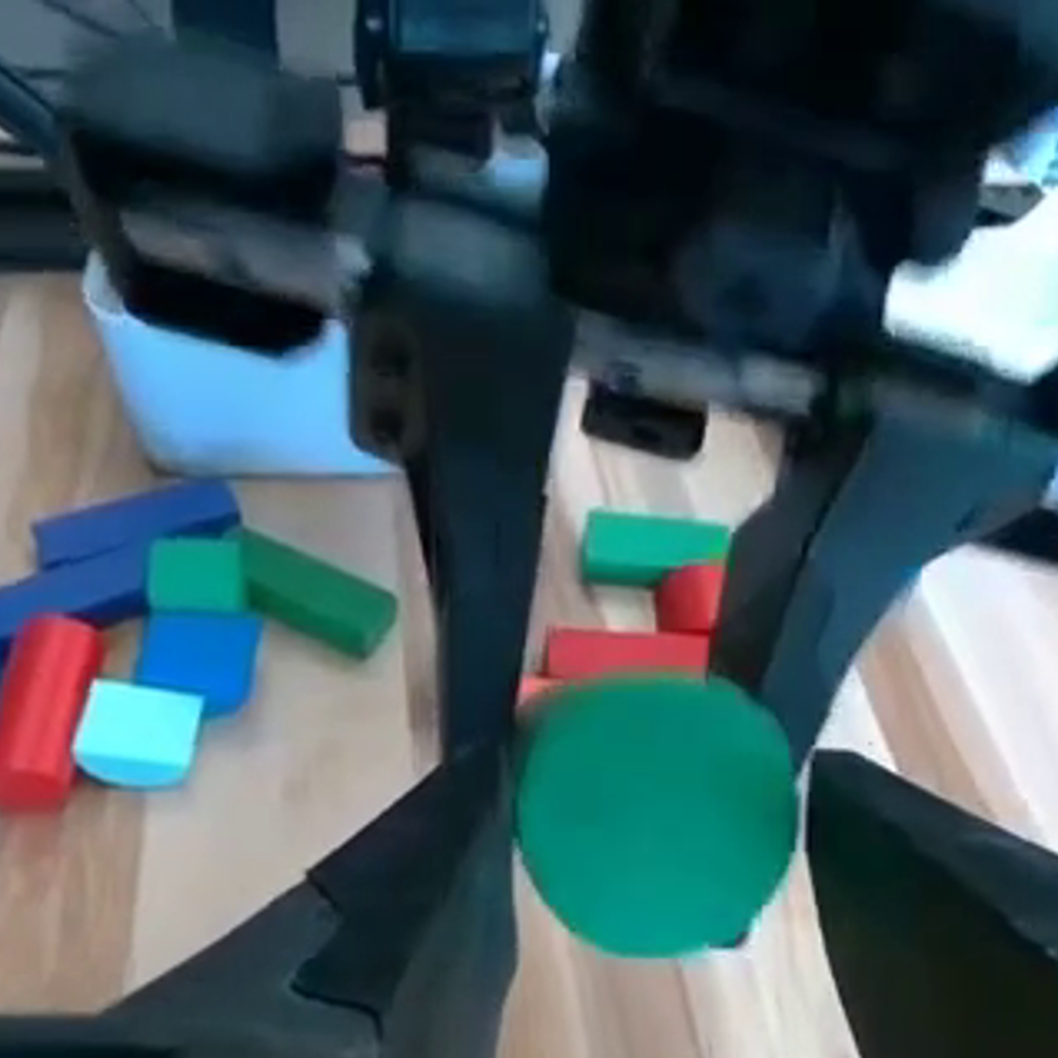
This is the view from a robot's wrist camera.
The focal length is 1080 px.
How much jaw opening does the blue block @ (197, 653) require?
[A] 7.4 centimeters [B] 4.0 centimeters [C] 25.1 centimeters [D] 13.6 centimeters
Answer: B
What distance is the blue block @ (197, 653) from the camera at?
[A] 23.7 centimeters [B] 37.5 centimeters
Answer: B
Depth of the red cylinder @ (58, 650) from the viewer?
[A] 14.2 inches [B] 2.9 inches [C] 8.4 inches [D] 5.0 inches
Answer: A
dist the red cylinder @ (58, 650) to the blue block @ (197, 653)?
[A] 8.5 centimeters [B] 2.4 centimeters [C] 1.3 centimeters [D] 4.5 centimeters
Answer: D
